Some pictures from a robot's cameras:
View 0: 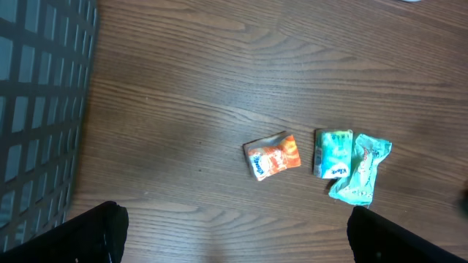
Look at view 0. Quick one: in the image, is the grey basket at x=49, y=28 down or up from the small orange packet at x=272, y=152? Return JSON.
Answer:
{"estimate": "up"}
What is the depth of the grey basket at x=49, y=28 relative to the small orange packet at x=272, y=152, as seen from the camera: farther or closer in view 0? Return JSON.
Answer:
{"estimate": "closer"}
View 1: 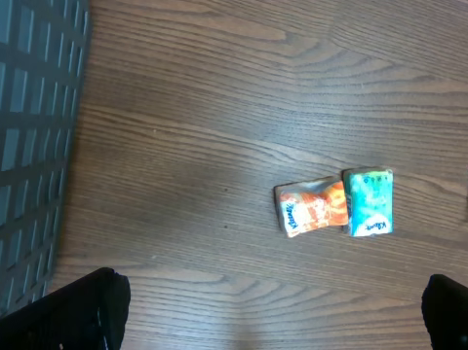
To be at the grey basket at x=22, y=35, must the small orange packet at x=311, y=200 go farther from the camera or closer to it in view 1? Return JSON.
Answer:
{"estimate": "closer"}
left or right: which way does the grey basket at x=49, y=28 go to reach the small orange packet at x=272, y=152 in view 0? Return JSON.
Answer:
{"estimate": "right"}
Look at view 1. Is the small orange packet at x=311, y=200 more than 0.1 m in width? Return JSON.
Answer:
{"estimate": false}
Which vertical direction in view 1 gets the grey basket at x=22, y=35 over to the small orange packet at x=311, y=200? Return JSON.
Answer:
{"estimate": "down"}
